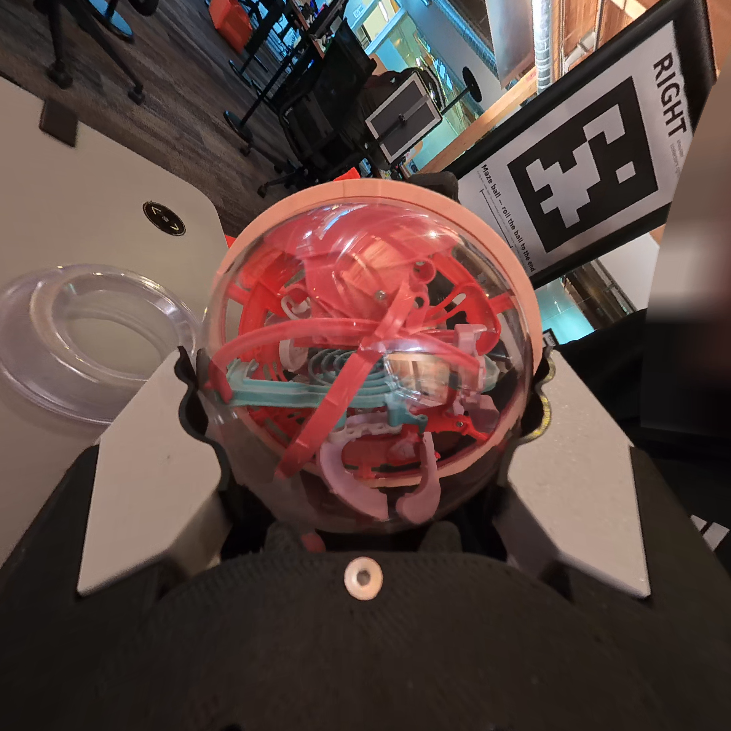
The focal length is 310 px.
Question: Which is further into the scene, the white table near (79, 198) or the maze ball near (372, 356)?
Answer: the white table

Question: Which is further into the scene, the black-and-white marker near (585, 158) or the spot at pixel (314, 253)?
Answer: the black-and-white marker near (585, 158)

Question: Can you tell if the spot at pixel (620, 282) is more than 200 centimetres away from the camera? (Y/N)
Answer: Y

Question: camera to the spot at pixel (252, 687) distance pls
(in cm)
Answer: 3.9 centimetres

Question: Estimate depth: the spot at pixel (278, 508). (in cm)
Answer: 11.7 centimetres

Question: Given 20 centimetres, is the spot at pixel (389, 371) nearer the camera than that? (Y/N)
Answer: Y

